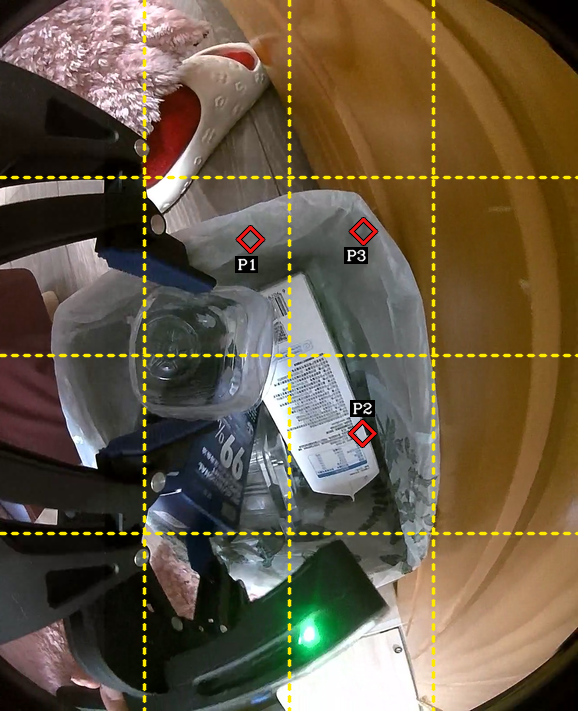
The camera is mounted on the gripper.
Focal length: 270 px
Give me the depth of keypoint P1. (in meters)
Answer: 0.105 metres
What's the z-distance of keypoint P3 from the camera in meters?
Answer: 0.103 metres
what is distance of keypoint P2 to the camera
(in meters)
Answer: 0.230 metres
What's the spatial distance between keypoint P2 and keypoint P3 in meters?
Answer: 0.182 metres
